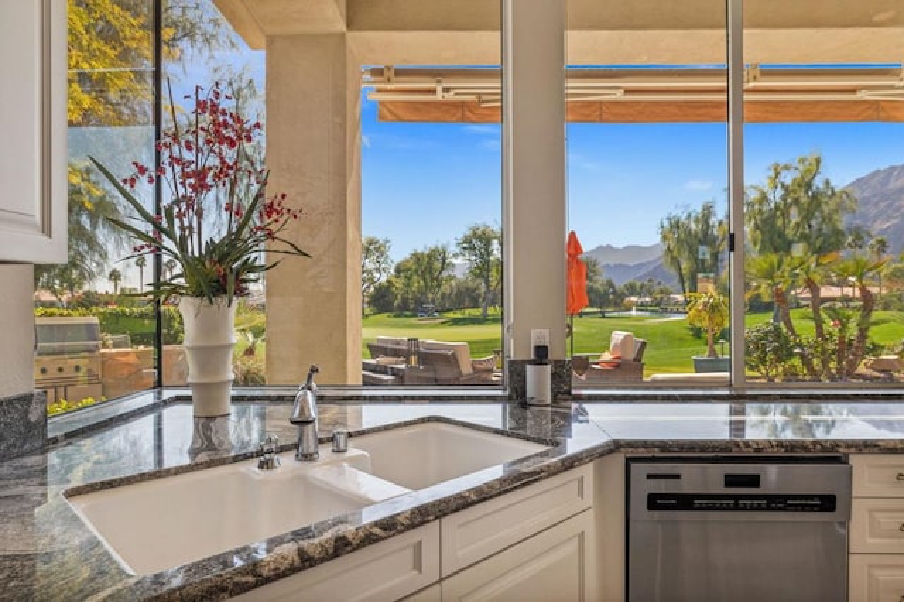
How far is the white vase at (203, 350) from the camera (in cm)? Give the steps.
Opposite edges: (207, 299), (207, 418)
Real size ≈ 37.7 cm
Apparent size = 418 - 299 = 119 px
Focal length ≈ 530 px
Distance = focal length * real size / apparent size = 530 * 37.7 / 119 = 167.9 cm
